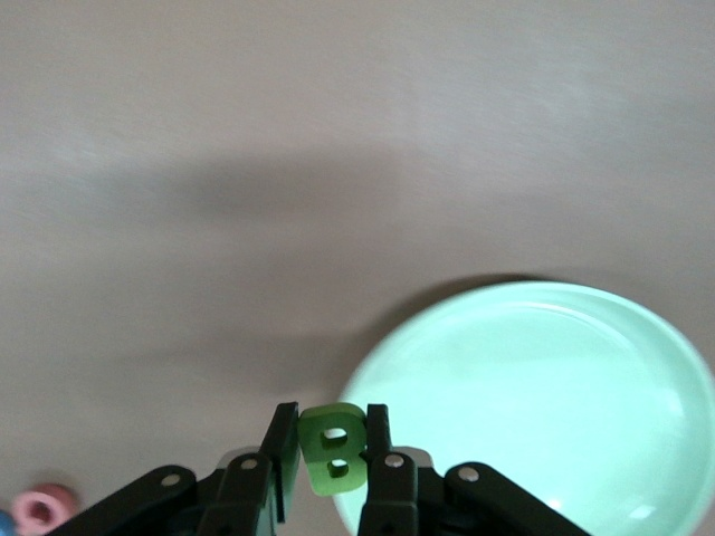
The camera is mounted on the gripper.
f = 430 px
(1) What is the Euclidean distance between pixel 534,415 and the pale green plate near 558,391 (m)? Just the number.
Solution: 0.019
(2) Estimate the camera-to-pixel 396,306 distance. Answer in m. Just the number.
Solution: 0.230
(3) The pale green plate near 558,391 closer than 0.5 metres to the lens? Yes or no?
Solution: Yes.
